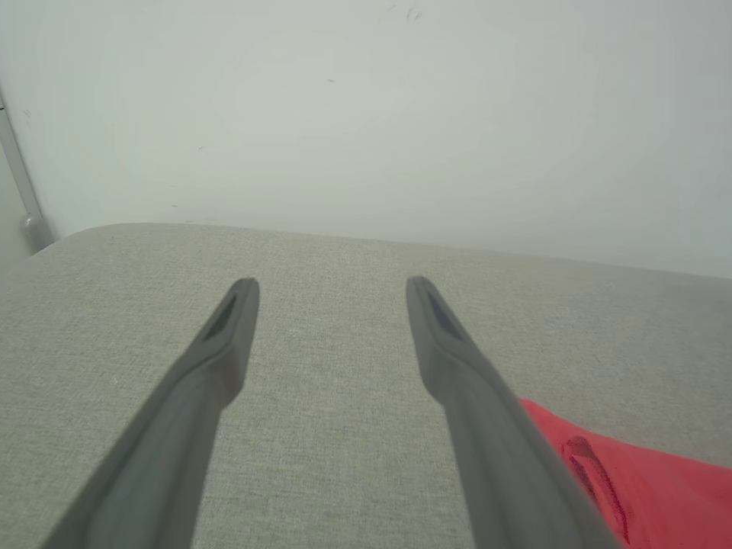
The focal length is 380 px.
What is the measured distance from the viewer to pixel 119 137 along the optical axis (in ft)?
2.000

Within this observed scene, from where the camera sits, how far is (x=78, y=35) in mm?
521

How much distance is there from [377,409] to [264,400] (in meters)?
0.073

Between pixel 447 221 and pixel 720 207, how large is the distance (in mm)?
450

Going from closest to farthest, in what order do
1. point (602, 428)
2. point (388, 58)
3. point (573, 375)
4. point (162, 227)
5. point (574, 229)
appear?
point (602, 428) → point (573, 375) → point (162, 227) → point (388, 58) → point (574, 229)

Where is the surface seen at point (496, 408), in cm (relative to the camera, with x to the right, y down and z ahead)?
(2.3, 2.4, 6.9)

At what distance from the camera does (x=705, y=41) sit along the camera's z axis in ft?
1.630

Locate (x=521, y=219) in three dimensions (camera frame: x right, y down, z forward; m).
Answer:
(0.267, -0.094, 0.651)

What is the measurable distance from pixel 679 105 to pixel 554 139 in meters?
0.178

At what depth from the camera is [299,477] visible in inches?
8.05

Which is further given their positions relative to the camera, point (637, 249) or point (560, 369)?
point (637, 249)

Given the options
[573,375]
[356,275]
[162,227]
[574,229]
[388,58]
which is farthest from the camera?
[574,229]

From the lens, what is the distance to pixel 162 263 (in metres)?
0.371

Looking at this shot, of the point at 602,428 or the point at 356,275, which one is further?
the point at 356,275

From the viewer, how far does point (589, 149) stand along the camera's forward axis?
583 mm

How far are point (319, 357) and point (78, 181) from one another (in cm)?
67.6

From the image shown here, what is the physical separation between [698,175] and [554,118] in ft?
0.860

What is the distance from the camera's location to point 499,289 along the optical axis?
384 millimetres

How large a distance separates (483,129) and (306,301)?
417 millimetres

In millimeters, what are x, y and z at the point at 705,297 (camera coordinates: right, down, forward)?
(373, 26, 415)

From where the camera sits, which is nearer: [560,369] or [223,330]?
[223,330]

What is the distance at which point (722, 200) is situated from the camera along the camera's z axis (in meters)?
0.616

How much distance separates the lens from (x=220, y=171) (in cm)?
63.5
